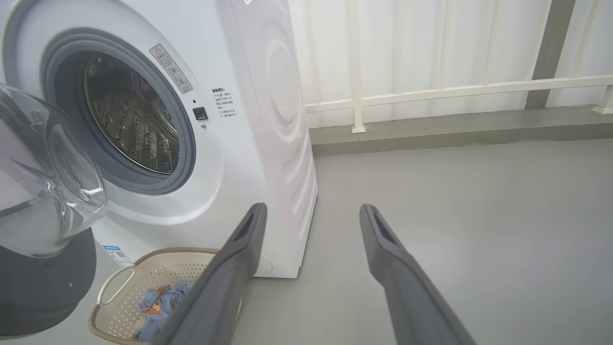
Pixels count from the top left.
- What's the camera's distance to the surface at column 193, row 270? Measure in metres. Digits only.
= 0.644
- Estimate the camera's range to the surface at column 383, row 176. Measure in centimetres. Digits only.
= 102.3
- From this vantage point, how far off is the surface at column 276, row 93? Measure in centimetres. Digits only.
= 52.4
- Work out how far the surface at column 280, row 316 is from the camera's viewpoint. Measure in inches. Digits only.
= 22.6
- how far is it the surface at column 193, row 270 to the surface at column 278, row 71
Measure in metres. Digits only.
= 0.564
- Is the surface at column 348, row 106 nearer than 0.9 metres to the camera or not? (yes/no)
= No
